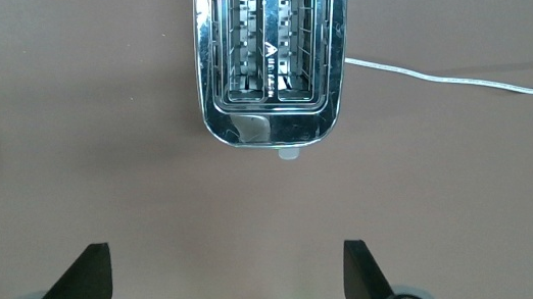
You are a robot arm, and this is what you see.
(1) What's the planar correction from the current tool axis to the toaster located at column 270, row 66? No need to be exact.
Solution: The alignment correction needed for the toaster located at column 270, row 66 in the gripper frame is 3 cm to the right and 7 cm up.
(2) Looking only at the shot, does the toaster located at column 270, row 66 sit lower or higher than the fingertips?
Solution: The toaster located at column 270, row 66 is higher in the shot.
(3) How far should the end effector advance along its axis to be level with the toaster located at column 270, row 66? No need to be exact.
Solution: I'd say 26 cm.
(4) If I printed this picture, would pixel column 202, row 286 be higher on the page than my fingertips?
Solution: No.
